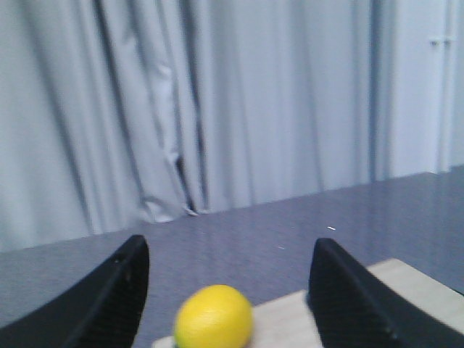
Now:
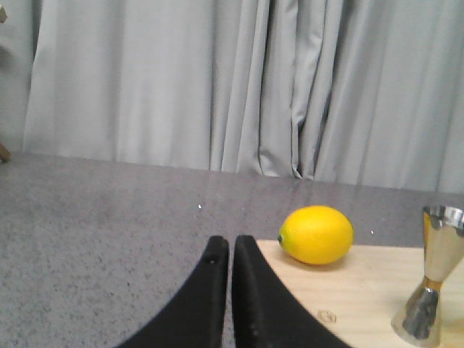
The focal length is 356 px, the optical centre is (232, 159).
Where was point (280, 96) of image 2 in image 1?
[147, 139]
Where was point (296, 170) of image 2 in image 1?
[187, 208]
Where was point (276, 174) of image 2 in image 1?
[169, 218]
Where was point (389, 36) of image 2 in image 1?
[241, 50]
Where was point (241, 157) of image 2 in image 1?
[122, 213]
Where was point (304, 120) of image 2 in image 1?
[180, 156]
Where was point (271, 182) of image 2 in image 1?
[163, 231]
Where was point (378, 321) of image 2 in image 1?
out of view
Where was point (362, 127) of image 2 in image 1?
[240, 144]
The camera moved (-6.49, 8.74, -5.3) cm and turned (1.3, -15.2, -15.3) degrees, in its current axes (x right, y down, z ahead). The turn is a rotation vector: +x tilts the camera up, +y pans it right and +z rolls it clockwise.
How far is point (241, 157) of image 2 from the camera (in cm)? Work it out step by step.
In image 1: (122, 213)
Lens distortion: small
Corrected for the turn = (122, 213) rotated by (-1.3, 15.2, 15.3) degrees = (208, 201)
Shift in y = 201 − 157 = 44 px
Pixels from centre = 201 − 159 = 42 px
Depth = (focal length × move down − pixels from centre × move ahead) / shift = (356 × 8.74 − 42 × (-5.3)) / 44 = (3111.44 − (-222.6)) / 44 = 3334.04 / 44 = 75.8 cm
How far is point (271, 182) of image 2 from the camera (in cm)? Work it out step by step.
In image 1: (163, 231)
Lens distortion: small
Corrected for the turn = (163, 231) rotated by (-1.3, 15.2, 15.3) degrees = (240, 230)
Shift in y = 230 − 182 = 48 px
Pixels from centre = 230 − 159 = 71 px
Depth = (focal length × move down − pixels from centre × move ahead) / shift = (356 × 8.74 − 71 × (-5.3)) / 48 = (3111.44 − (-376.3)) / 48 = 3487.74 / 48 = 72.7 cm
